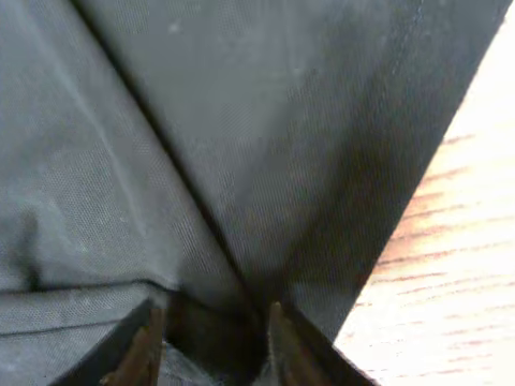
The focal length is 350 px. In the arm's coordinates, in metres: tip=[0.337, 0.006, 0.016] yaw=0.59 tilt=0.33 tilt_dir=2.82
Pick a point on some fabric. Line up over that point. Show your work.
Fabric: pixel (143, 150)
Where the gripper would land: (224, 292)
Error right in the picture ≈ -0.028 m
Error up in the picture ≈ 0.044 m
Picture right, in the arm's axes = (cos(yaw), sin(yaw)) = (cos(0.59), sin(0.59)) = (0.831, 0.556)
Picture up, in the arm's axes = (-sin(yaw), cos(yaw)) = (-0.556, 0.831)
Move = error right × picture right + error up × picture up = -0.028 × (0.831, 0.556) + 0.044 × (-0.556, 0.831) = (-0.048, 0.021) m
Goal = tip + move = (0.337, 0.006) + (-0.048, 0.021) = (0.289, 0.027) m
Distance to move = √((-0.048)² + 0.021²) = 0.052 m
Lined up to begin with (within 0.02 m)? 0.052 ≥ 0.02, so no
